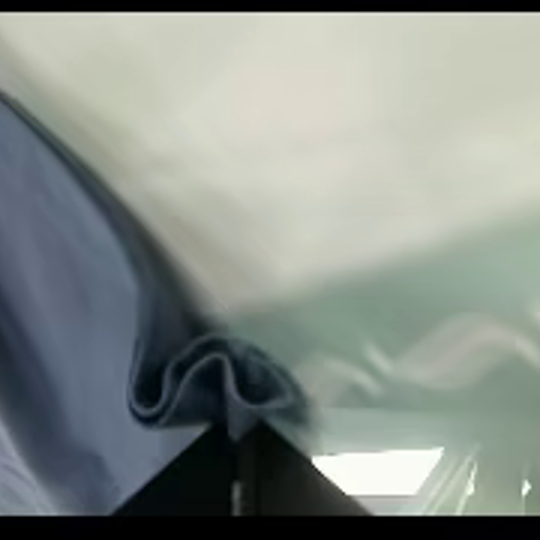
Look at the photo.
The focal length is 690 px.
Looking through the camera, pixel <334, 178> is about 5.8 in away.
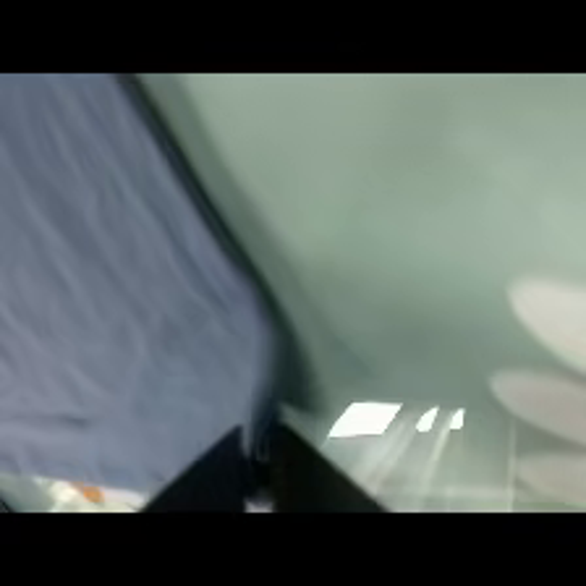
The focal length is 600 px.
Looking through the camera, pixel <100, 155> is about 6.5 in away.
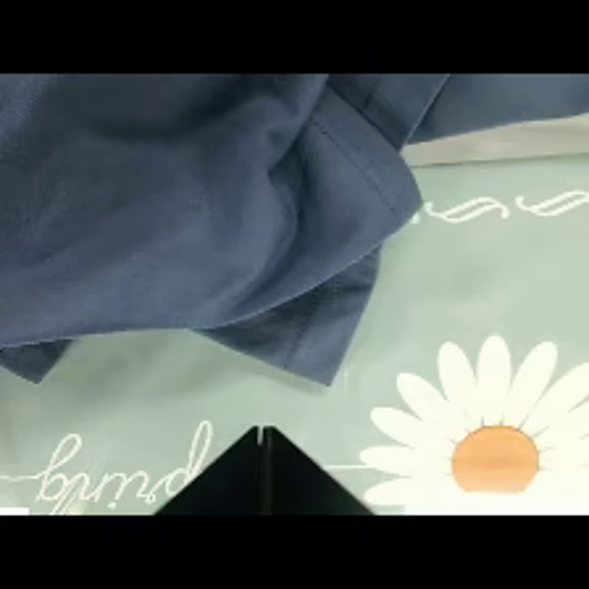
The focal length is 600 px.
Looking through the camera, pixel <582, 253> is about 10.2 in away.
